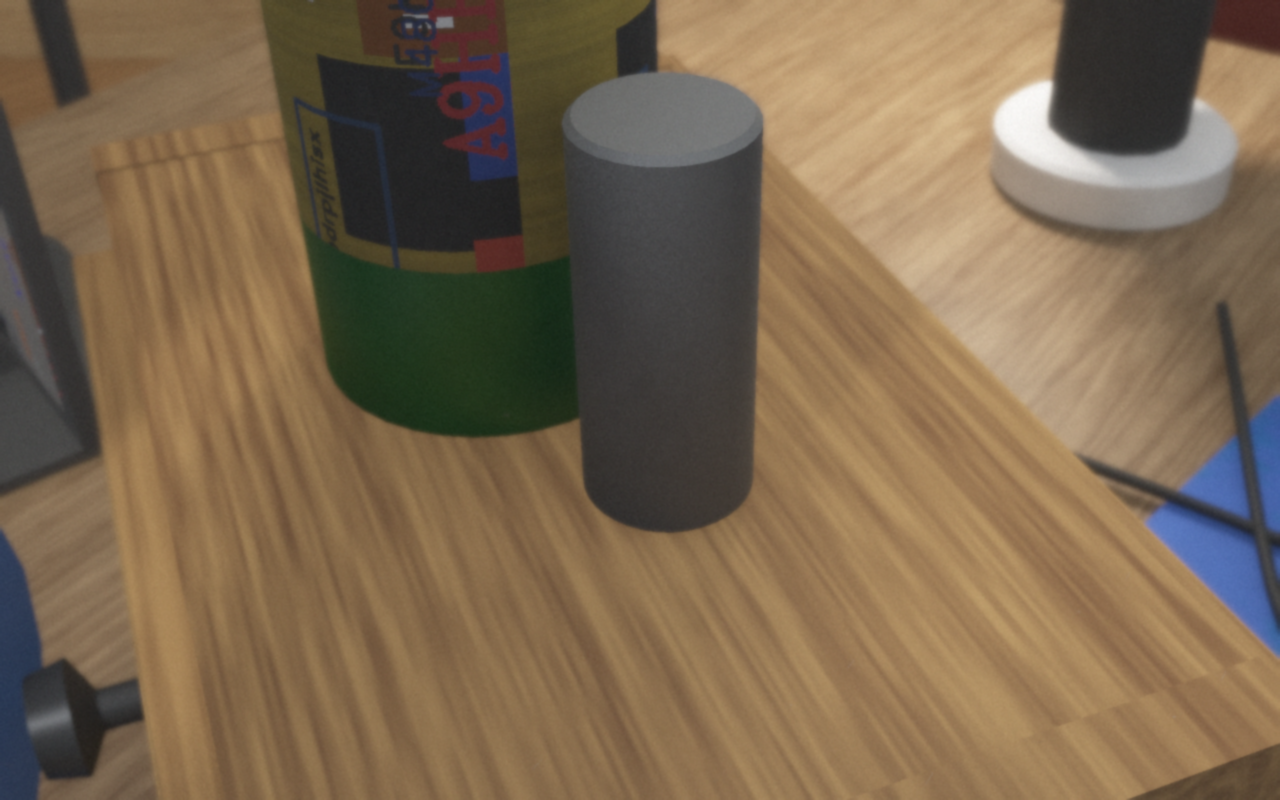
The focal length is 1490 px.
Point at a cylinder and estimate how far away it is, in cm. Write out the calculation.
Position in the image: (665, 294)
Opposite edges: (663, 72), (663, 532)
Size in pixels = 532 - 72 = 460 px
True size: about 8.4 cm
Distance from the camera = focal length * true size / size in pixels = 1490 * 8.4 / 460 = 27.2 cm
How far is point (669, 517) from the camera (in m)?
0.278
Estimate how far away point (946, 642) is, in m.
0.258
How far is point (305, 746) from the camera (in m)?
0.243
